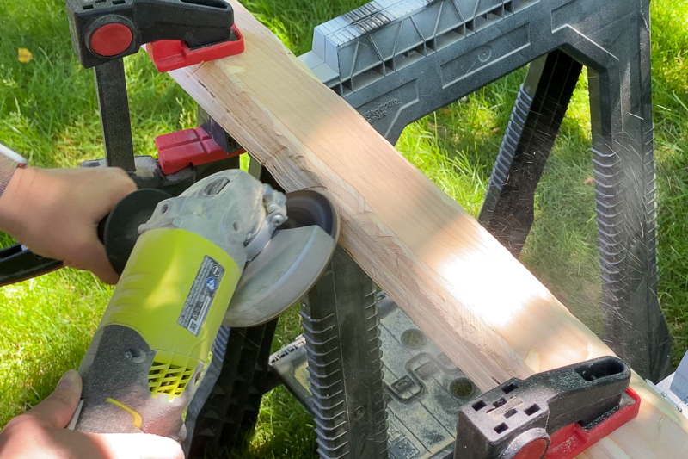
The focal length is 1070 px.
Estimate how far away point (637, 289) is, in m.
1.214
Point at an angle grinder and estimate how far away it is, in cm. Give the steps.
Location: (196, 294)
Opposite edges: (75, 428), (302, 190)
Size in the image = √((302 - 75)² + (428 - 190)²) = 329 px
True size ≈ 24.5 cm
Depth = focal length × true size / size in the image = 1070 × 24.5 / 329 = 79.7 cm
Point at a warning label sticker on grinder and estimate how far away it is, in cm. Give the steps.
Location: (201, 295)
Opposite edges: (188, 330), (214, 260)
Size in the image = √((214 - 188)² + (330 - 260)²) = 75 px
True size ≈ 5.5 cm
Depth = focal length × true size / size in the image = 1070 × 5.5 / 75 = 78.5 cm
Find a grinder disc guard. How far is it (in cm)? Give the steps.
Location: (286, 262)
Opposite edges: (240, 325), (329, 201)
Size in the image = √((329 - 240)² + (325 - 201)²) = 153 px
True size ≈ 11.8 cm
Depth = focal length × true size / size in the image = 1070 × 11.8 / 153 = 82.5 cm
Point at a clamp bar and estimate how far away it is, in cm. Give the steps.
Location: (115, 114)
Opposite edges: (108, 61), (122, 168)
Size in the image = √((122 - 108)² + (168 - 61)²) = 108 px
True size ≈ 9.9 cm
Depth = focal length × true size / size in the image = 1070 × 9.9 / 108 = 98.1 cm
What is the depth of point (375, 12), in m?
0.941
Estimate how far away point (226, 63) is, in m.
0.926
